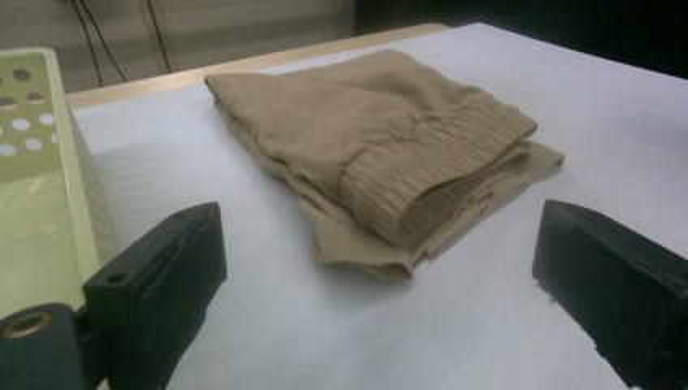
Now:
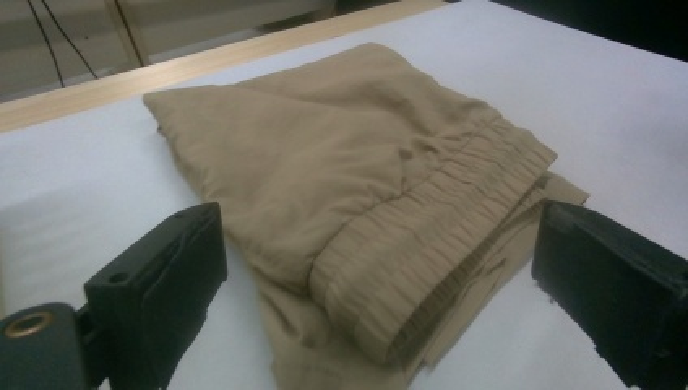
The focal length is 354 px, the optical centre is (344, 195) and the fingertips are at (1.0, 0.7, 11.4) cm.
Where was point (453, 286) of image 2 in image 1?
[449, 204]
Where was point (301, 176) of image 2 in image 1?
[332, 127]
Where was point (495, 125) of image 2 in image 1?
[487, 102]
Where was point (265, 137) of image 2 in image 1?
[302, 107]
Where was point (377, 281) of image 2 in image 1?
[391, 178]
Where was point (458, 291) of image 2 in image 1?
[453, 210]
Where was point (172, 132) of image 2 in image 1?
[230, 98]
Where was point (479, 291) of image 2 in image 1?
[470, 213]
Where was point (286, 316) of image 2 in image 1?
[321, 207]
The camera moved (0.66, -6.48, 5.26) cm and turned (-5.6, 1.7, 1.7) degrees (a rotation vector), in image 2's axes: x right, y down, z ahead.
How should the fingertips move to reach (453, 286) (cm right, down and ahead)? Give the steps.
Match in image 1: (449, 204)
Lens distortion: small
Without the rotation = (449, 204) rotated by (5.6, -1.7, -1.7) degrees = (438, 166)
Parallax in y = 166 − 286 = -120 px
Pixels from centre = 166 − 195 = -29 px
Depth = (focal length × move down − pixels from centre × move ahead) ÷ parallax = (354 × (-6.48) − (-29) × 5.26) ÷ (-120) = (-2293.92 − (-152.54)) ÷ (-120) = -2141.38 ÷ (-120) = 17.8 cm
Right of the camera = (x − centre x) × depth ÷ focal length = (453 − 344) × 17.8 ÷ 354 = 5.5 cm
Down from the camera = (y − centre y) × depth ÷ focal length = (286 − 195) × 17.8 ÷ 354 = 4.6 cm
From the fingertips = (right, down, depth) − fingertips = (5.5, 4.6, 17.8) − (1.0, 0.7, 11.4) = (4.5, 3.9, 6.4) cm
If I closed now, would that point be between the fingertips? no
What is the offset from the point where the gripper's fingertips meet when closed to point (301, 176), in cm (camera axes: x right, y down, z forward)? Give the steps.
Match in image 1: (332, 127)
Lens distortion: small
Without the rotation = (332, 127) rotated by (5.6, -1.7, -1.7) degrees = (318, 91)
Parallax in y = 91 − 176 = -85 px
Pixels from centre = 91 − 195 = -104 px
Depth = (focal length × move down − pixels from centre × move ahead) ÷ parallax = (354 × (-6.48) − (-104) × 5.26) ÷ (-85) = (-2293.92 − (-547.04)) ÷ (-85) = -1746.88 ÷ (-85) = 20.6 cm
Right of the camera = (x − centre x) × depth ÷ focal length = (301 − 344) × 20.6 ÷ 354 = -2.5 cm
Down from the camera = (y − centre y) × depth ÷ focal length = (176 − 195) × 20.6 ÷ 354 = -1.1 cm
From the fingertips = (right, down, depth) − fingertips = (-2.5, -1.1, 20.6) − (1.0, 0.7, 11.4) = (-3.5, -1.8, 9.2) cm
If I closed now, would that point be between the fingertips? no
